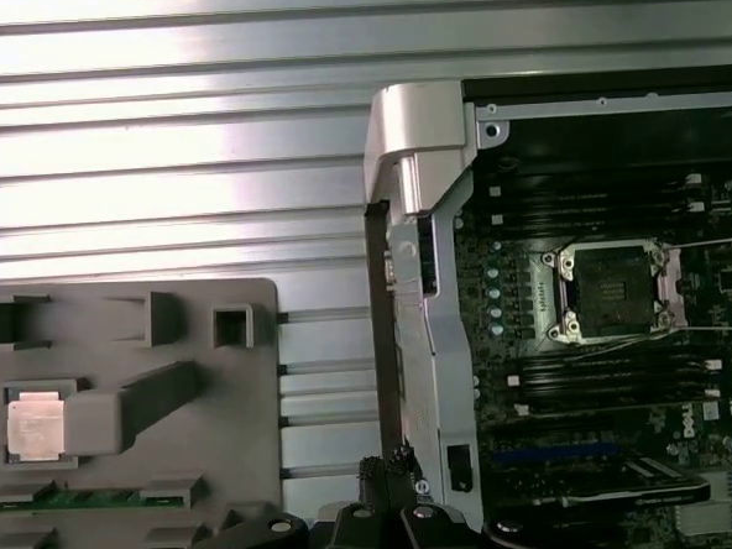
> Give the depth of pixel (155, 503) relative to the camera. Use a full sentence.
The depth of pixel (155, 503) is 13.2 inches.
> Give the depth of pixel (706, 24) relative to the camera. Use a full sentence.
The depth of pixel (706, 24) is 15.7 inches.
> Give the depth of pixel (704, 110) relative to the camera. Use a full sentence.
The depth of pixel (704, 110) is 9.0 inches.
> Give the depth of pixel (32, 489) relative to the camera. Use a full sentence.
The depth of pixel (32, 489) is 13.4 inches.
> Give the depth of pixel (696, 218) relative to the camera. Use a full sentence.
The depth of pixel (696, 218) is 14.6 inches.
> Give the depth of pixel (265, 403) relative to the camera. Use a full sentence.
The depth of pixel (265, 403) is 14.4 inches.
